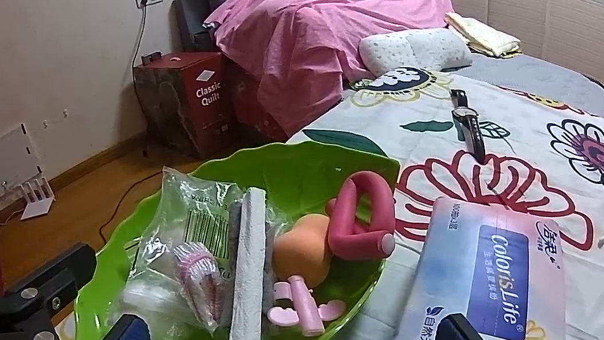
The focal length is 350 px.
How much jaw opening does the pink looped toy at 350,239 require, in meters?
0.041
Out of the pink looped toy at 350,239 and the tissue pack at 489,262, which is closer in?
tissue pack
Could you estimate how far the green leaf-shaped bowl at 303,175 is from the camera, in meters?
0.288
